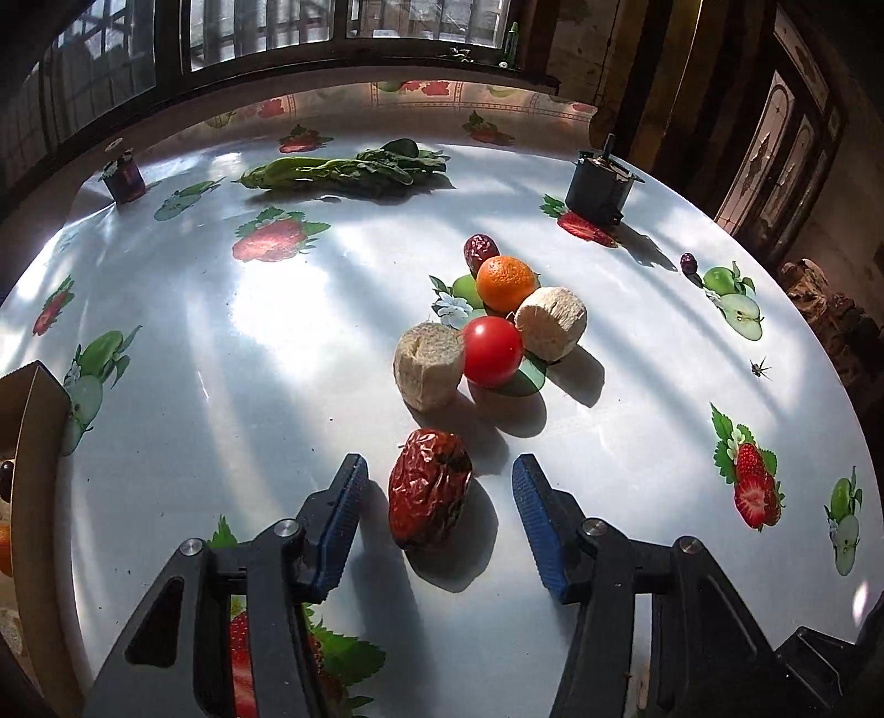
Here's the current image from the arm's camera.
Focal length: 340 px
Is it the wrinkled red date or the small dark fruit that's closer to the camera? The wrinkled red date.
Work out which of the round table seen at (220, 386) and the black pot is closer to the camera. The round table.
What's the camera depth reading for the red tomato? Round it. 14 centimeters.
